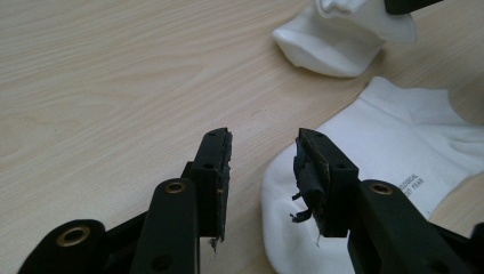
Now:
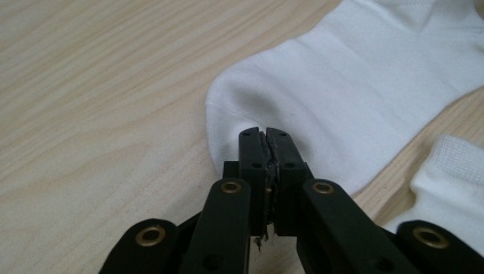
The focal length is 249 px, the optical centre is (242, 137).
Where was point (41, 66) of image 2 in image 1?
[131, 20]
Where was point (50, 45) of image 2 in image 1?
[137, 10]
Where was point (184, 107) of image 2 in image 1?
[224, 52]
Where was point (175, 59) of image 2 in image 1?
[218, 28]
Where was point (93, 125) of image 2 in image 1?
[166, 53]
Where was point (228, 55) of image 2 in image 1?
[252, 30]
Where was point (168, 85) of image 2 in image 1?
[214, 40]
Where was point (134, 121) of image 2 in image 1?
[192, 54]
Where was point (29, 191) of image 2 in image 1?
[127, 80]
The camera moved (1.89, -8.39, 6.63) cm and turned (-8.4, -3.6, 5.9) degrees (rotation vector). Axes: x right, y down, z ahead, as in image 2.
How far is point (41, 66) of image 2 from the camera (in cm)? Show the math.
Same point in image 1: (131, 20)
Lens distortion: small
Corrected for the turn = (131, 20) rotated by (8.4, 3.6, -5.9) degrees = (127, -12)
Shift in x = 127 - 41 = 86 px
Pixels from centre = 127 - 242 = -115 px
Depth = (focal length * move right - pixels from centre * move ahead) / shift = (249 * 1.89 - (-115) * 6.63) / 86 = (470.61 - (-762.45)) / 86 = 1233.06 / 86 = 14.3 cm
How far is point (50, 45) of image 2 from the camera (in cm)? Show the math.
Same point in image 1: (137, 10)
Lens distortion: small
Corrected for the turn = (137, 10) rotated by (8.4, 3.6, -5.9) degrees = (132, -24)
Shift in x = 132 - 50 = 82 px
Pixels from centre = 132 - 242 = -110 px
Depth = (focal length * move right - pixels from centre * move ahead) / shift = (249 * 1.89 - (-110) * 6.63) / 82 = (470.61 - (-729.3)) / 82 = 1199.91 / 82 = 14.6 cm
